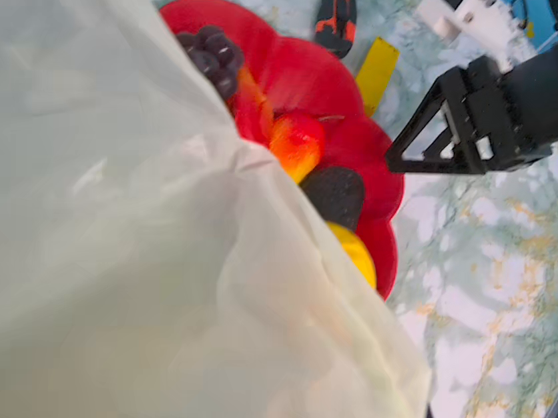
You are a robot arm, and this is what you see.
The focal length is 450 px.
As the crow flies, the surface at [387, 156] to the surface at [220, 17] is 157 mm.
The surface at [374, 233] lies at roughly 325 mm from the camera.
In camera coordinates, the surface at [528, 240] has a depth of 433 mm.
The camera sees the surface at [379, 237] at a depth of 323 mm.
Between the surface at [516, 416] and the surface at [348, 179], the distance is 244 mm.
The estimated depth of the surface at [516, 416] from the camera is 359 mm.
